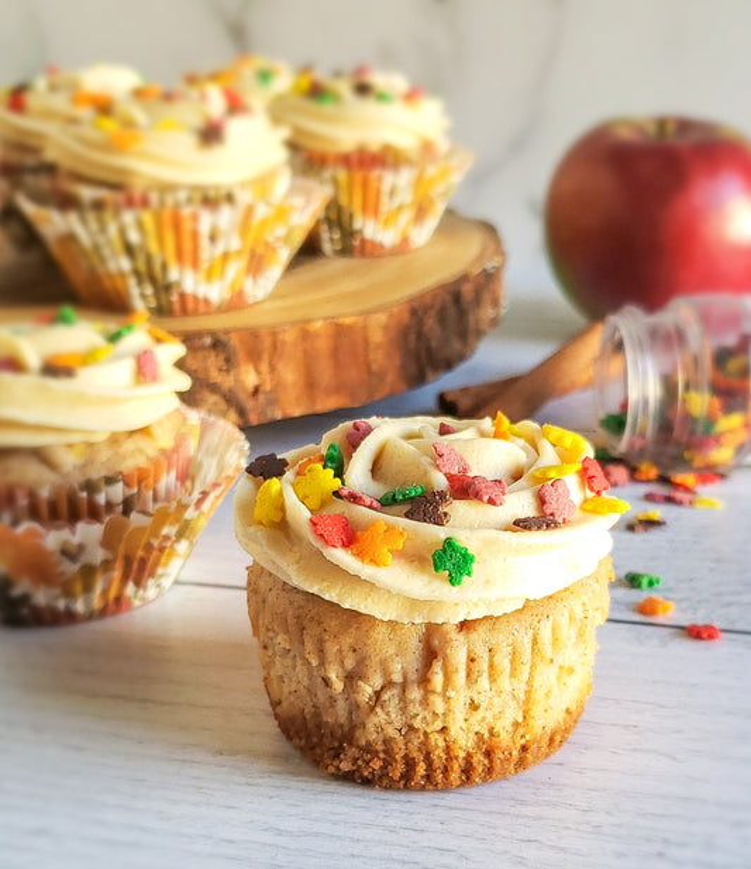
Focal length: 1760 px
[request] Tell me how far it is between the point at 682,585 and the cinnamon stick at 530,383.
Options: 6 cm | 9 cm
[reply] 9 cm
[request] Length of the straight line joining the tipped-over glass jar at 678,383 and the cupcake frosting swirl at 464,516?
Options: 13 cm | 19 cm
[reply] 13 cm
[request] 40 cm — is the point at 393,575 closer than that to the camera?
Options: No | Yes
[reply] Yes
